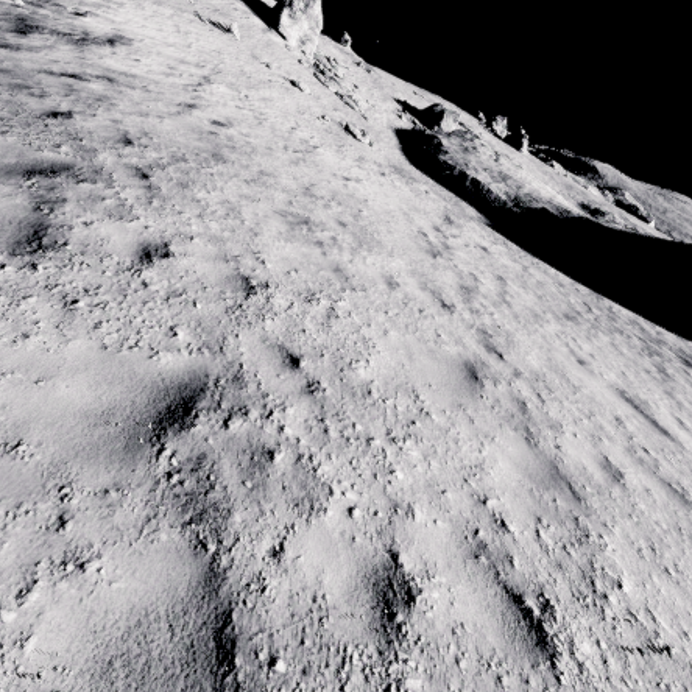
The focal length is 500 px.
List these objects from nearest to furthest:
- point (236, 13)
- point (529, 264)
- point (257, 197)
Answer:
point (257, 197), point (529, 264), point (236, 13)

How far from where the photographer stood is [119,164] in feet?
22.7

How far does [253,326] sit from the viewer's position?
498 cm

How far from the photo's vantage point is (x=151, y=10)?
2018 cm

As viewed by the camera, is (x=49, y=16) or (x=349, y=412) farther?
(x=49, y=16)

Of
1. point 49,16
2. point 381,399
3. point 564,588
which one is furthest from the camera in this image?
point 49,16

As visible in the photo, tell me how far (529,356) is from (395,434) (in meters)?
4.68

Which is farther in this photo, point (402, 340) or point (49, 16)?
point (49, 16)

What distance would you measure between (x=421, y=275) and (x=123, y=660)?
8247 mm

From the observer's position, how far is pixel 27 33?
11496mm

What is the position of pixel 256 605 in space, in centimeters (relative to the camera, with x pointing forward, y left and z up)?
(271, 50, -142)

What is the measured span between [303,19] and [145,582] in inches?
1451

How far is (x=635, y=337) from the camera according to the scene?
17.7 meters

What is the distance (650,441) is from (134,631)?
24.8 feet

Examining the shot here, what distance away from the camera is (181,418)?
3.57 metres

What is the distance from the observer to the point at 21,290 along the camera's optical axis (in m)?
3.91

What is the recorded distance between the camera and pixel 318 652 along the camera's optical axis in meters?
2.65

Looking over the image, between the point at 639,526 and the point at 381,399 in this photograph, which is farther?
the point at 639,526

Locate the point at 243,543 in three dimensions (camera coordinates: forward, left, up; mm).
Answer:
(2979, 625, -1187)

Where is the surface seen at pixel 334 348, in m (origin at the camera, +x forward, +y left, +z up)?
(5.39, 0.14, -0.02)

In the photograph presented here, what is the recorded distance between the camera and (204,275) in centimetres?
541

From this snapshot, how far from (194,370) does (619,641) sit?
3.76m

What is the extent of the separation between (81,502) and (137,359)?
1.39 metres
